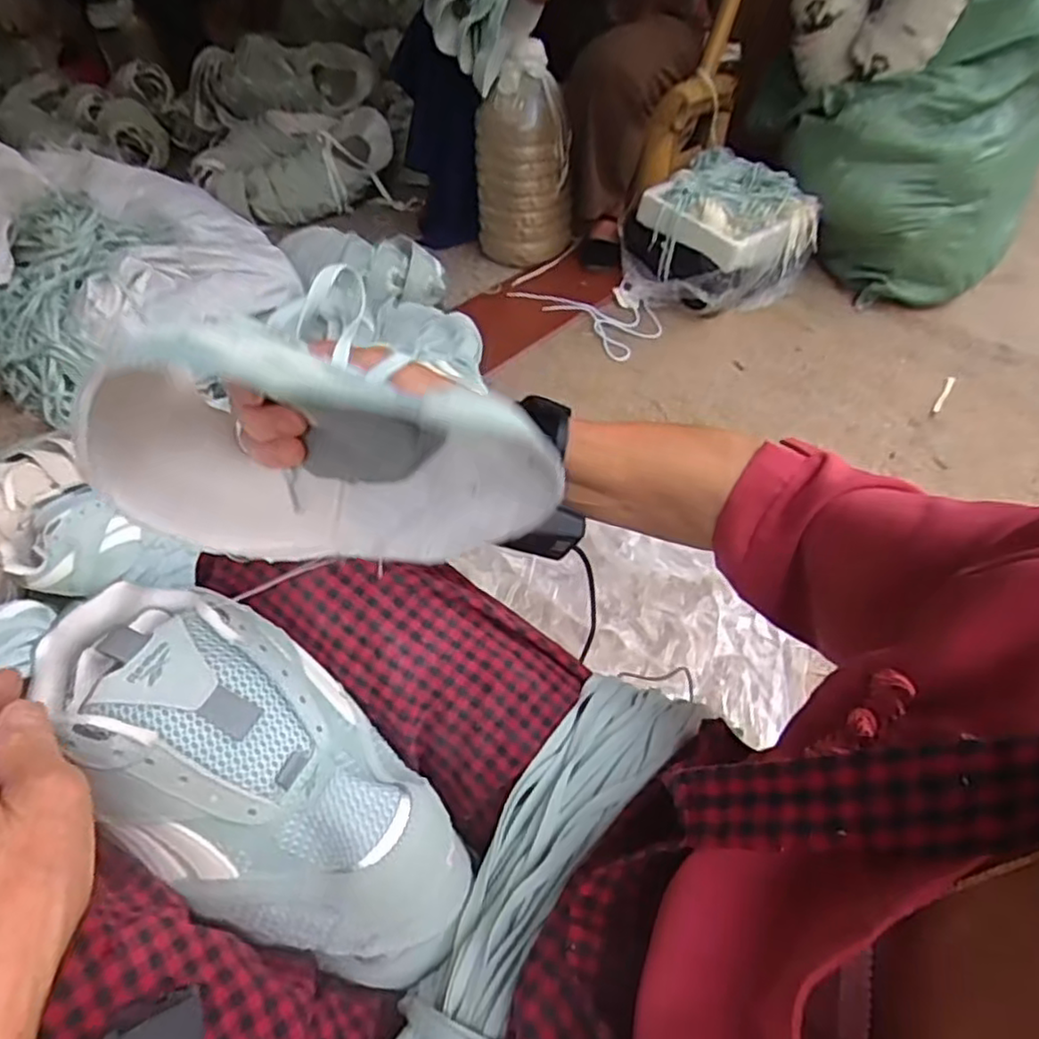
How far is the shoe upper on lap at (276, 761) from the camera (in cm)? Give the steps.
Opposite edges: (74, 607), (434, 966)
Physical span ≈ 24.5 cm
Apparent span = √((434 - 74)² + (966 - 607)²) = 508 px
Focal length ≈ 690 px
Distance = focal length × physical span / apparent span = 690 × 24.5 / 508 = 33.3 cm
